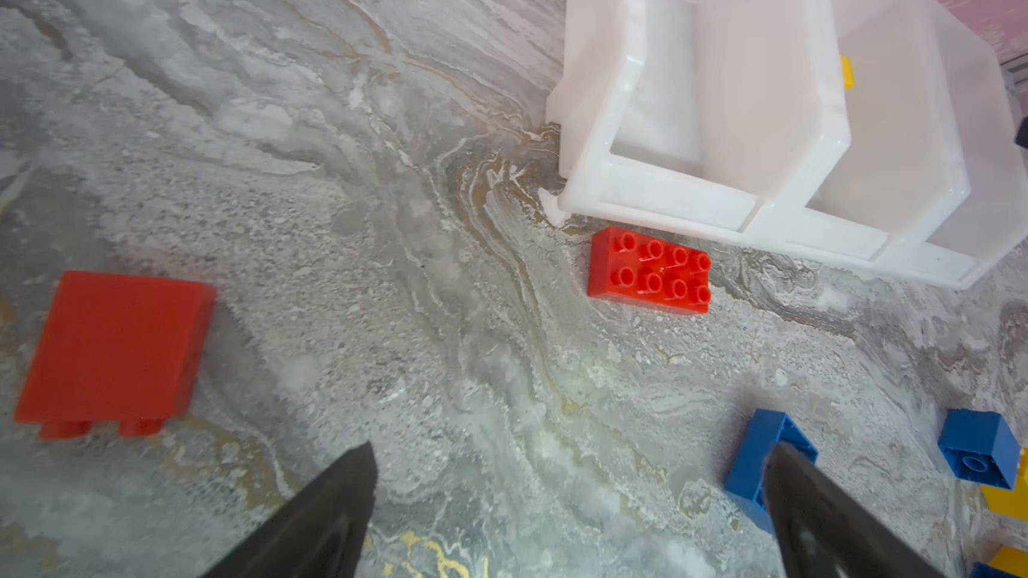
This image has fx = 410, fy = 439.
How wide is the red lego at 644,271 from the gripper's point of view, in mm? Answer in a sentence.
It measures about 33 millimetres.
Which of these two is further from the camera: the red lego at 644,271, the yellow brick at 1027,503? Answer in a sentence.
I'd go with the yellow brick.
